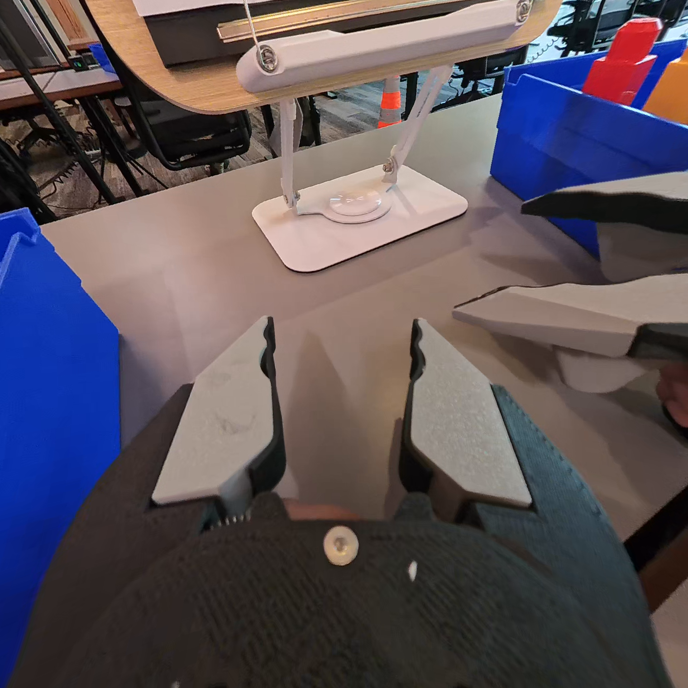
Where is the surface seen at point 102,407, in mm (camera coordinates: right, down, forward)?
(-151, 39, 180)

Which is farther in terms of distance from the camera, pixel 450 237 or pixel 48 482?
pixel 450 237

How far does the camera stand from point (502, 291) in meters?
0.124

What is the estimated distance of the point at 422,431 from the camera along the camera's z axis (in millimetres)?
75

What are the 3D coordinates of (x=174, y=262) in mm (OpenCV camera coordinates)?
(-185, -89, 314)

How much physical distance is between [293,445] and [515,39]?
35.4 centimetres

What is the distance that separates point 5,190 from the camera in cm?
126.6

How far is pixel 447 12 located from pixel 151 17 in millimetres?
188

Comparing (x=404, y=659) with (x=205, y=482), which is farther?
(x=205, y=482)

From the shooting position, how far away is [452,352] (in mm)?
106

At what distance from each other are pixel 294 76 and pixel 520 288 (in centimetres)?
18.3

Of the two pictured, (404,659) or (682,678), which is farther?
(682,678)

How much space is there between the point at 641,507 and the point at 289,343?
227 mm

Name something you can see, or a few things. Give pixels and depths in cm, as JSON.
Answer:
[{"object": "tilted wooden board", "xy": [208, 85], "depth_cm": 17.3}, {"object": "blue bin", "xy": [581, 149], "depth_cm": 24.6}, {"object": "red block", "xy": [625, 63], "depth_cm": 22.3}, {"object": "grey table", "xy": [186, 283], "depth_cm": 29.0}, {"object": "orange block", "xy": [670, 89], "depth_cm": 21.8}]

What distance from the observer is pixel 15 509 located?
9.8 centimetres

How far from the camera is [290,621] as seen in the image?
0.136 ft

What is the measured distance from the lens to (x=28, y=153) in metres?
2.945

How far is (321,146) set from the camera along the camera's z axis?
0.484 m
